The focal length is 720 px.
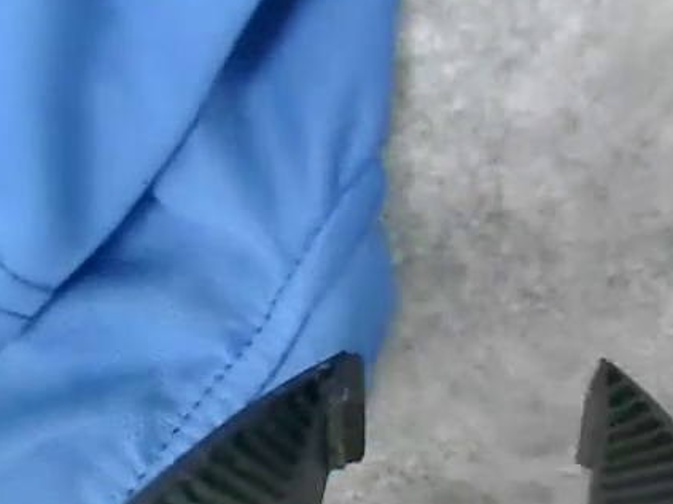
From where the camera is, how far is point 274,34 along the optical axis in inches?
4.68

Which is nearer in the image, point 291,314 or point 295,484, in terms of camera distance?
point 295,484

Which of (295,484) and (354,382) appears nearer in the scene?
(295,484)

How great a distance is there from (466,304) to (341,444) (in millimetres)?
37

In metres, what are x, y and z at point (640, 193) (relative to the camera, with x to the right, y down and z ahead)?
(0.056, -0.011, 0.128)

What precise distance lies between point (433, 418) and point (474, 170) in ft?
0.167

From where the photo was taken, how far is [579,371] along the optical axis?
0.139m

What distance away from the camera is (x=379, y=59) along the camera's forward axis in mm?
118

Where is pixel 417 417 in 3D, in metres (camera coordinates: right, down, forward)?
(0.016, 0.033, 0.143)

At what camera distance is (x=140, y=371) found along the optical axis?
0.132 m

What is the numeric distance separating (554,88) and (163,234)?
73mm

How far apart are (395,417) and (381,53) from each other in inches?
2.78

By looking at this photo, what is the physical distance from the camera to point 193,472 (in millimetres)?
99

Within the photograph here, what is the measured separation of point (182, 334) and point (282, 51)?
0.169 feet

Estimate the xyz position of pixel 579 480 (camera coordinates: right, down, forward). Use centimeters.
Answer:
(5.1, 4.8, 14.5)

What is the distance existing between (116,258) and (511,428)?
8.2cm

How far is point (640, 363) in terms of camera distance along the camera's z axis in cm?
13.8

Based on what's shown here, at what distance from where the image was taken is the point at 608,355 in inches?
5.41

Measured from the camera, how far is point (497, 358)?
0.454ft

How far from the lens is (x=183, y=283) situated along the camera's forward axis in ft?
0.419
